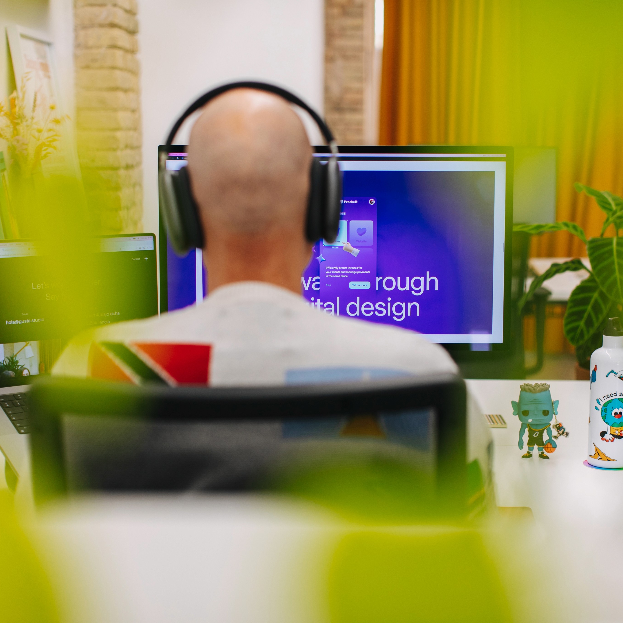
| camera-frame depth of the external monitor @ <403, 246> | 184 centimeters |
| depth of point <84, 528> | 68 centimeters |
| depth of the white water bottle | 154 centimeters |
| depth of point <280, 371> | 111 centimeters |
